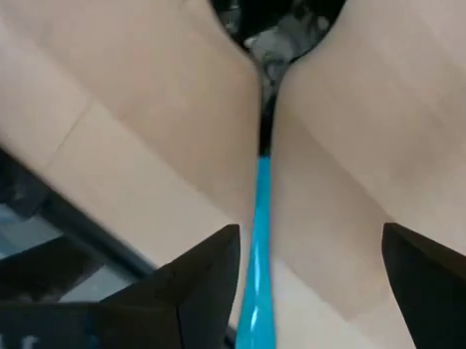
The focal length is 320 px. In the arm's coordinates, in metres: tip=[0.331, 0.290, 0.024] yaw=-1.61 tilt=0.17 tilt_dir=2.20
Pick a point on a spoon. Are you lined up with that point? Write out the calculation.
Spoon: pixel (260, 189)
Spot straight below the gripper: (310, 218)
Error right in the image ≈ -0.018 m
Error up in the image ≈ 0.011 m
Image right, in the arm's axes = (cos(yaw), sin(yaw)) = (cos(-1.61), sin(-1.61)) = (-0.039, -0.999)
Image up, in the arm's axes = (-sin(yaw), cos(yaw)) = (0.999, -0.039)
Move = error right · image right + error up · image up = -0.018 · (-0.039, -0.999) + 0.011 · (0.999, -0.039) = (0.012, 0.018) m
Target = tip + move = (0.331, 0.290) + (0.012, 0.018) = (0.343, 0.308) m
Distance to move = √(0.012² + 0.018²) = 0.022 m
Lined up (within 0.02 m)? 0.022 ≥ 0.02, so no
